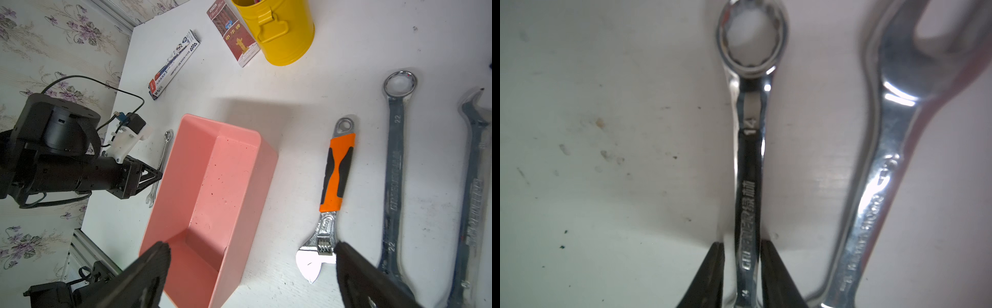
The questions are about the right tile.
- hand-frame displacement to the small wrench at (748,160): 0.002 meters right, then 0.053 meters up, then 0.001 meters back.
